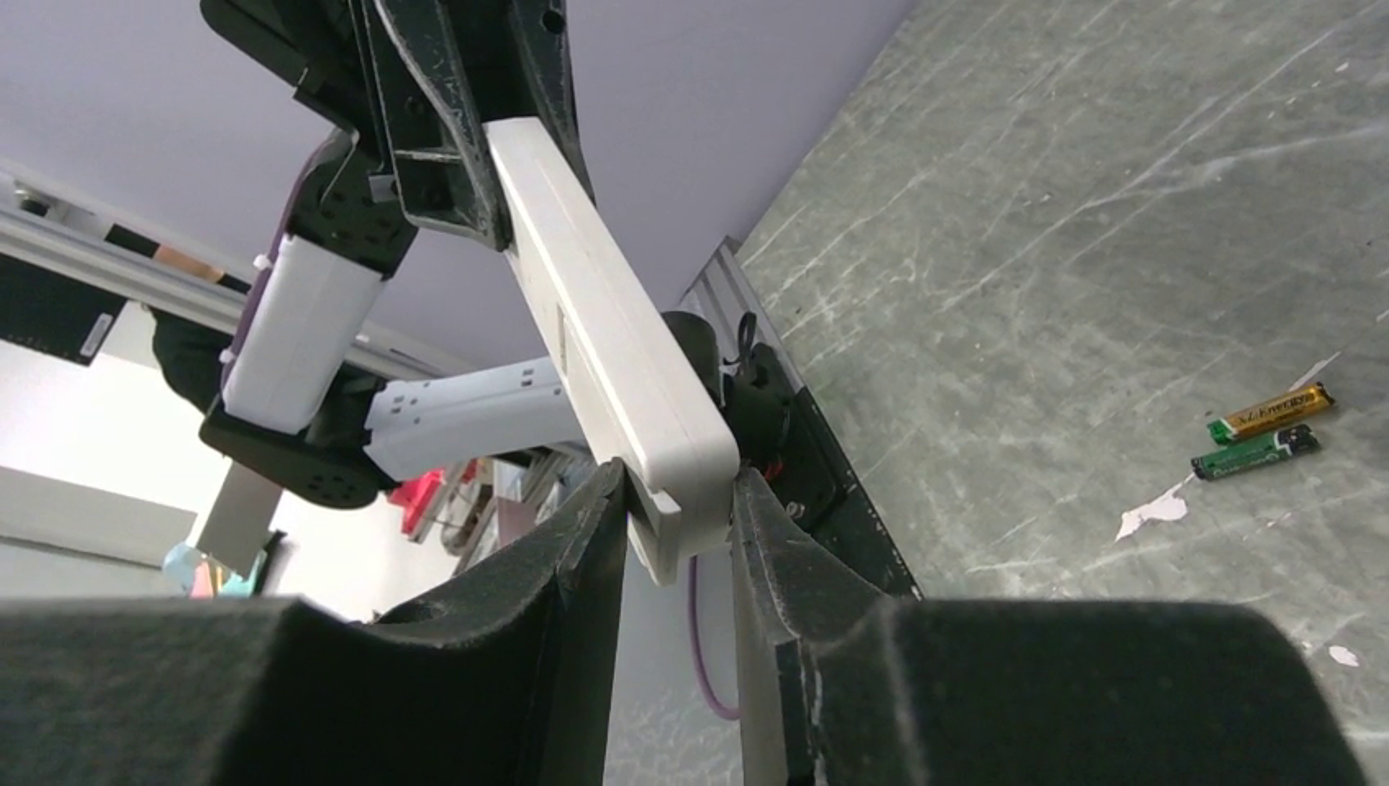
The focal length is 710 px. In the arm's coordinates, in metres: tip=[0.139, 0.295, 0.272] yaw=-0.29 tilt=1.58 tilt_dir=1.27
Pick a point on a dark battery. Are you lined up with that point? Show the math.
Dark battery: at (1270, 449)
Where the gripper would land, going straight down: (679, 478)
Error right in the image ~ 0.055 m
Error up in the image ~ 0.086 m
Image right, in the arm's axes = (cos(yaw), sin(yaw)) = (cos(-0.29), sin(-0.29)) = (0.958, -0.286)
Image up, in the arm's axes = (-sin(yaw), cos(yaw)) = (0.286, 0.958)
Move = error right * image right + error up * image up = 0.055 * (0.958, -0.286) + 0.086 * (0.286, 0.958) = (0.077, 0.067) m
New position = tip + move = (0.139, 0.295) + (0.077, 0.067) = (0.216, 0.362) m
Length of the move = sqrt(0.077**2 + 0.067**2) = 0.102 m
Lined up (within 0.02 m)? 0.102 >= 0.02, so no
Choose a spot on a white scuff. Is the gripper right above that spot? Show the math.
White scuff: at (1165, 508)
Where the gripper would land, going straight down: (679, 478)
Error right in the image ~ 0.006 m
Error up in the image ~ 0.083 m, after correcting for the viewing angle (in raw pixels, the point is below the landing spot)
Image right, in the arm's axes = (cos(yaw), sin(yaw)) = (cos(-0.29), sin(-0.29)) = (0.958, -0.286)
Image up, in the arm's axes = (-sin(yaw), cos(yaw)) = (0.286, 0.958)
Move = error right * image right + error up * image up = 0.006 * (0.958, -0.286) + 0.083 * (0.286, 0.958) = (0.029, 0.078) m
New position = tip + move = (0.139, 0.295) + (0.029, 0.078) = (0.168, 0.373) m
Length of the move = sqrt(0.029**2 + 0.078**2) = 0.083 m
Lined up (within 0.02 m)? 0.083 >= 0.02, so no
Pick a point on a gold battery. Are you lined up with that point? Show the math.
Gold battery: at (1304, 402)
Where the gripper would land, going straight down: (679, 478)
Error right in the image ~ 0.073 m
Error up in the image ~ 0.097 m
Image right, in the arm's axes = (cos(yaw), sin(yaw)) = (cos(-0.29), sin(-0.29)) = (0.958, -0.286)
Image up, in the arm's axes = (-sin(yaw), cos(yaw)) = (0.286, 0.958)
Move = error right * image right + error up * image up = 0.073 * (0.958, -0.286) + 0.097 * (0.286, 0.958) = (0.098, 0.072) m
New position = tip + move = (0.139, 0.295) + (0.098, 0.072) = (0.237, 0.367) m
Length of the move = sqrt(0.098**2 + 0.072**2) = 0.122 m
Lined up (within 0.02 m)? 0.122 >= 0.02, so no
